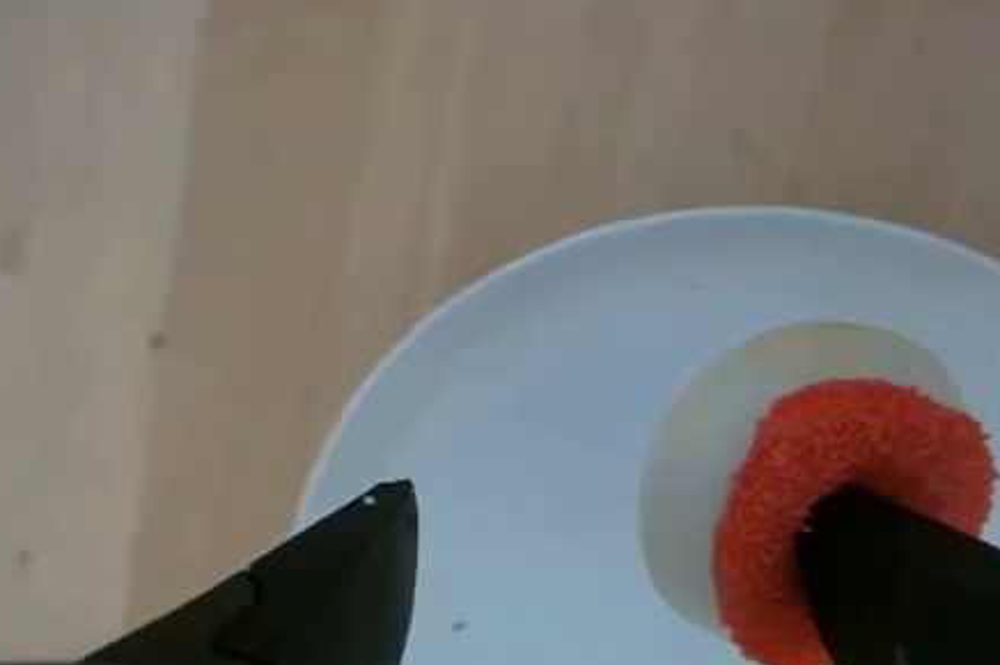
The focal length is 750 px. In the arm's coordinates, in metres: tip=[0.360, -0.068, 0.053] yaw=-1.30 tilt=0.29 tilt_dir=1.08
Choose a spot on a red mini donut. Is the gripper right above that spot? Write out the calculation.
Red mini donut: at (813, 443)
Spot straight below the gripper: (631, 417)
Error right in the picture ≈ 0.028 m
Error up in the picture ≈ 0.011 m, after correcting for the viewing angle (in raw pixels, the point is below the landing spot)
Picture right, in the arm's axes = (cos(yaw), sin(yaw)) = (cos(-1.30), sin(-1.30)) = (0.267, -0.964)
Picture up, in the arm's axes = (-sin(yaw), cos(yaw)) = (0.964, 0.267)
Move = error right × picture right + error up × picture up = 0.028 × (0.267, -0.964) + 0.011 × (0.964, 0.267) = (0.018, -0.024) m
Goal = tip + move = (0.360, -0.068) + (0.018, -0.024) = (0.378, -0.092) m
Length of the move = √(0.018² + (-0.024)²) = 0.030 m
Lined up (within 0.02 m)? 0.030 ≥ 0.02, so no
